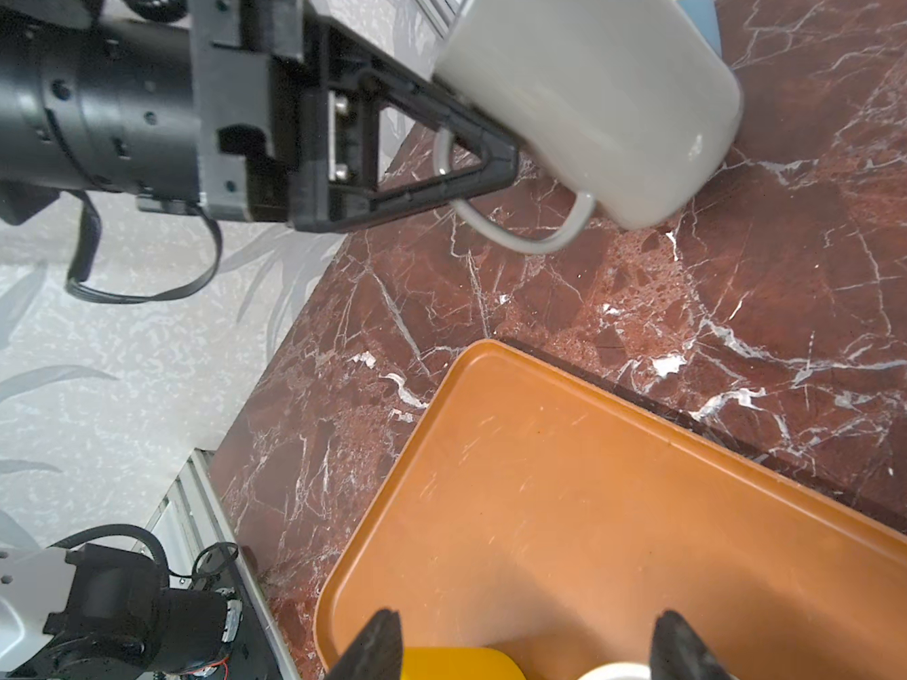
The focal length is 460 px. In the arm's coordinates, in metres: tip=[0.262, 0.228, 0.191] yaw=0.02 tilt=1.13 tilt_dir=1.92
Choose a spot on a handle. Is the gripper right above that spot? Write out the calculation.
Handle: at (579, 217)
Spot straight below the gripper: (724, 654)
Error right in the picture: about 0.004 m
Error up in the picture: about 0.163 m
Picture right, in the arm's axes = (cos(yaw), sin(yaw)) = (cos(0.02), sin(0.02)) = (1.000, 0.020)
Picture up, in the arm's axes = (-sin(yaw), cos(yaw)) = (-0.020, 1.000)
Move = error right * picture right + error up * picture up = 0.004 * (1.000, 0.020) + 0.163 * (-0.020, 1.000) = (0.001, 0.163) m
Target = tip + move = (0.262, 0.228) + (0.001, 0.163) = (0.263, 0.391) m
Length of the move = sqrt(0.001^2 + 0.163^2) = 0.163 m
Lined up (within 0.02 m)? 0.163 >= 0.02, so no
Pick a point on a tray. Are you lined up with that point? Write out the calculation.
Tray: at (560, 516)
Spot straight below the gripper: (724, 654)
Error right in the picture: about -0.084 m
Error up in the picture: about 0.076 m
Picture right, in the arm's axes = (cos(yaw), sin(yaw)) = (cos(0.02), sin(0.02)) = (1.000, 0.020)
Picture up, in the arm's axes = (-sin(yaw), cos(yaw)) = (-0.020, 1.000)
Move = error right * picture right + error up * picture up = -0.084 * (1.000, 0.020) + 0.076 * (-0.020, 1.000) = (-0.086, 0.074) m
Target = tip + move = (0.262, 0.228) + (-0.086, 0.074) = (0.176, 0.302) m
Length of the move = sqrt((-0.086)^2 + 0.074^2) = 0.113 m
Lined up (within 0.02 m)? 0.113 >= 0.02, so no
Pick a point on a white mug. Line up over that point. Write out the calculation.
White mug: at (574, 50)
Spot straight below the gripper: (724, 654)
Error right in the picture: about 0.033 m (measured in the arm's xy plane; from this camera angle, the point appears left of the landing spot)
Error up in the picture: about 0.169 m
Picture right, in the arm's axes = (cos(yaw), sin(yaw)) = (cos(0.02), sin(0.02)) = (1.000, 0.020)
Picture up, in the arm's axes = (-sin(yaw), cos(yaw)) = (-0.020, 1.000)
Move = error right * picture right + error up * picture up = 0.033 * (1.000, 0.020) + 0.169 * (-0.020, 1.000) = (0.030, 0.170) m
Target = tip + move = (0.262, 0.228) + (0.030, 0.170) = (0.292, 0.398) m
Length of the move = sqrt(0.030^2 + 0.170^2) = 0.173 m
Lined up before the move (within 0.02 m)? 0.173 >= 0.02, so no
